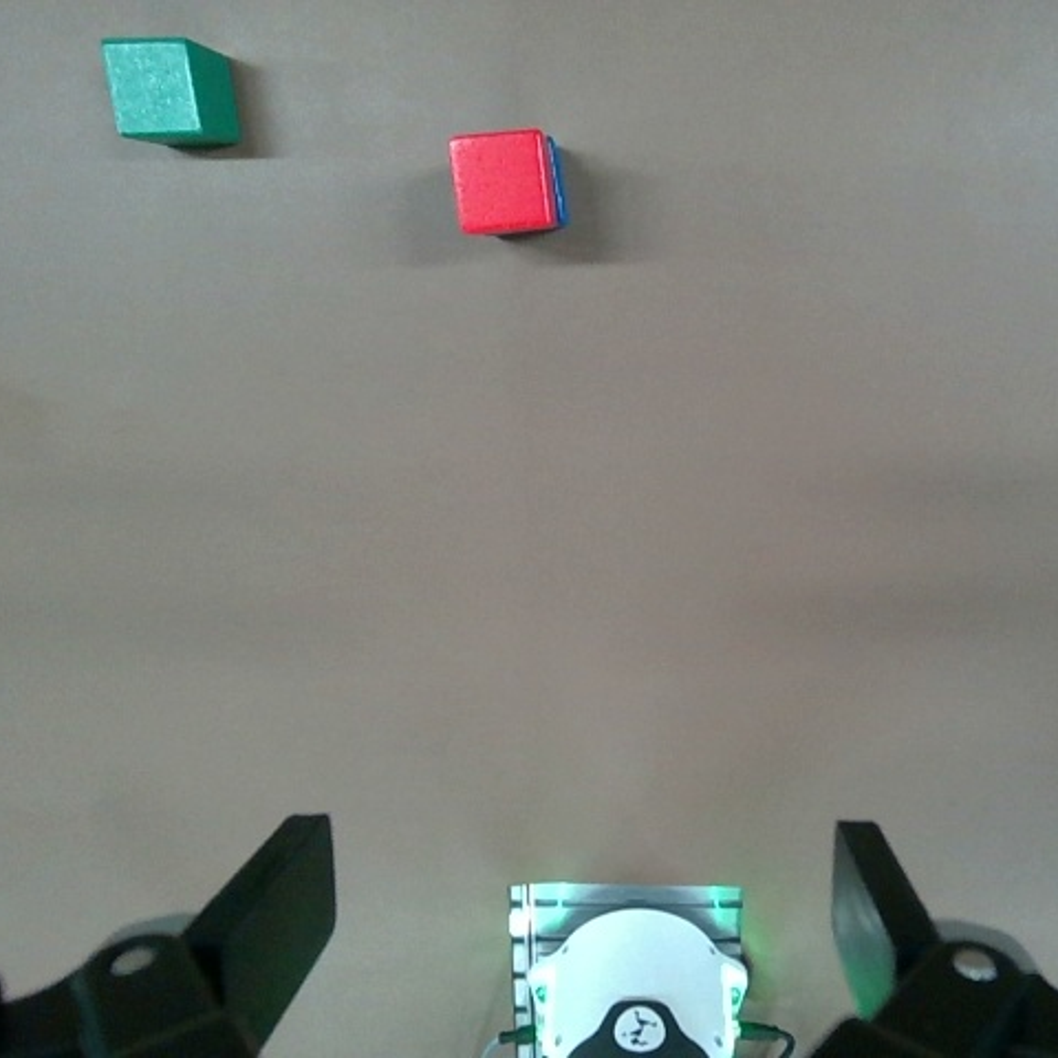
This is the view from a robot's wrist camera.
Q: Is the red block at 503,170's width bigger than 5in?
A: nope
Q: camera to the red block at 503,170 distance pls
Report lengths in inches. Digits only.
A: 18.6
